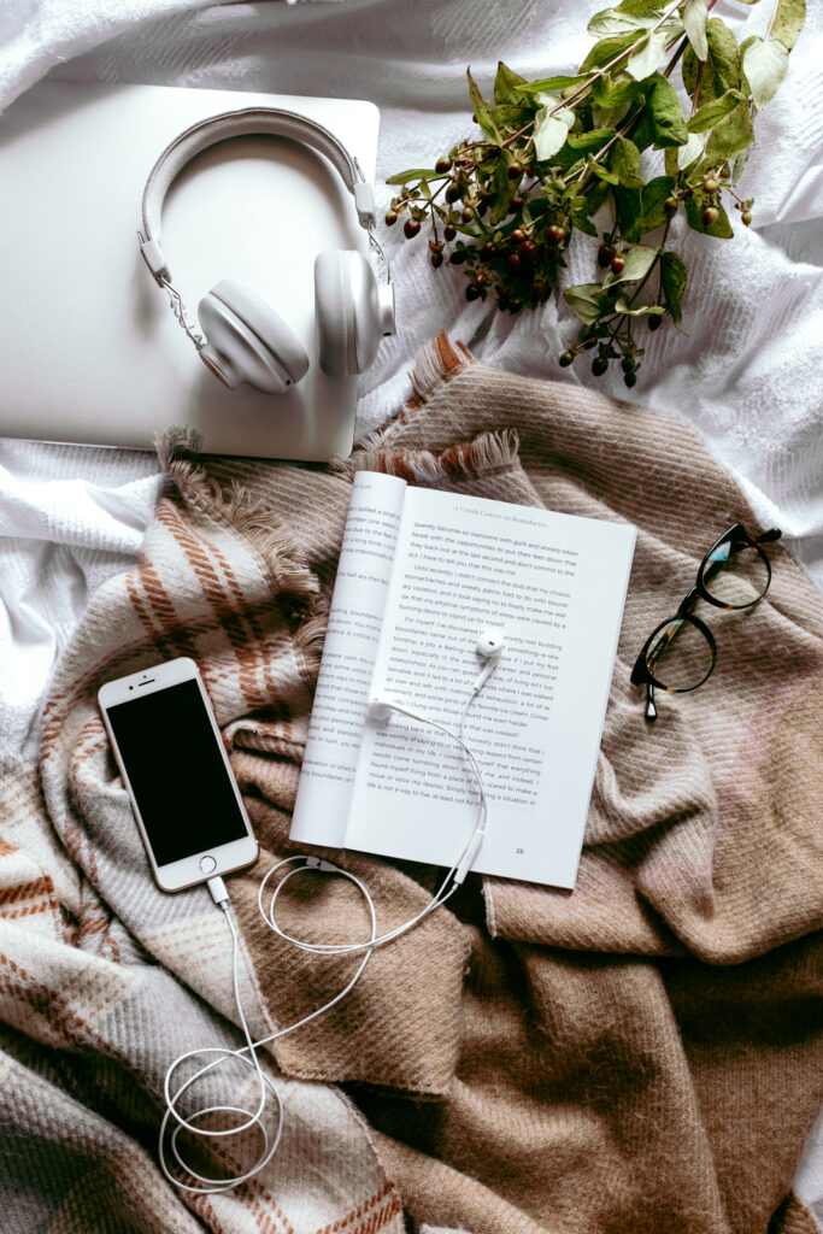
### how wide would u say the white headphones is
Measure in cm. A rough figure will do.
Probably around 17 cm.

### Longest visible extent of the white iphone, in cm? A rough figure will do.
It measures roughly 14 cm.

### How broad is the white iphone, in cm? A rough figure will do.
Approximately 7 cm.

